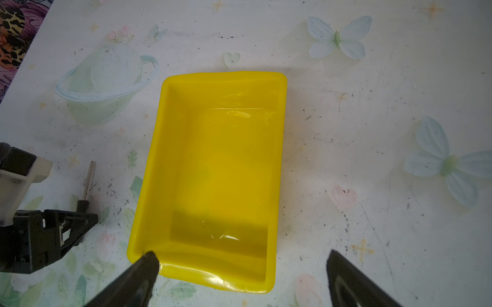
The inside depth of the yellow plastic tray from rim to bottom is 75 mm.
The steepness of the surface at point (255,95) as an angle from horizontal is 89°.
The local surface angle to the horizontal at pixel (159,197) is 89°.
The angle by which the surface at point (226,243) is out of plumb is 89°.
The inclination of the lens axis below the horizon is 72°.
